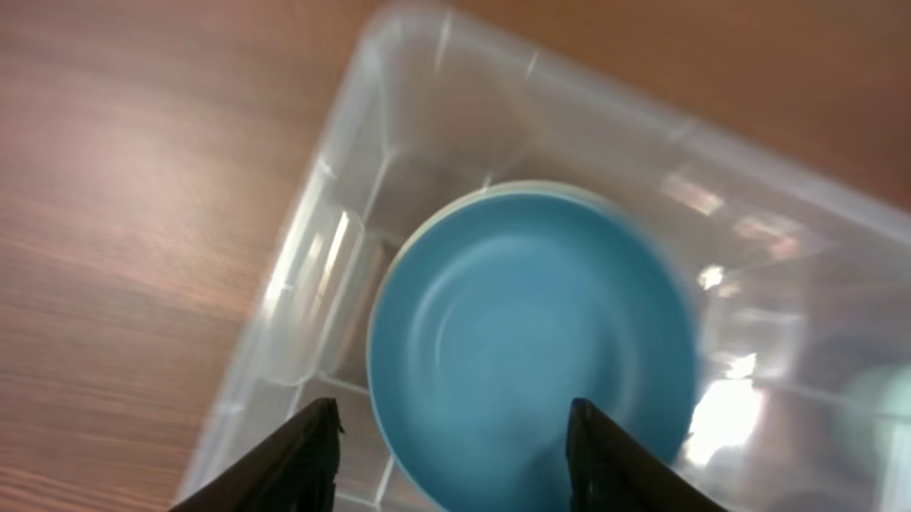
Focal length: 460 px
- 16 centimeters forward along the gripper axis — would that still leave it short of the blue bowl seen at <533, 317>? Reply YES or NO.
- YES
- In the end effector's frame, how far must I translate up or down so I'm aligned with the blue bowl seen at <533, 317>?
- 11.0 centimeters down
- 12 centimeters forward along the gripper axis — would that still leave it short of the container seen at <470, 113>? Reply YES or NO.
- YES
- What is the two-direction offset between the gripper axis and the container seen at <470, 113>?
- 0.8 centimeters to the right; 3.0 centimeters up
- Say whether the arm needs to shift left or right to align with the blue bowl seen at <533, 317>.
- right
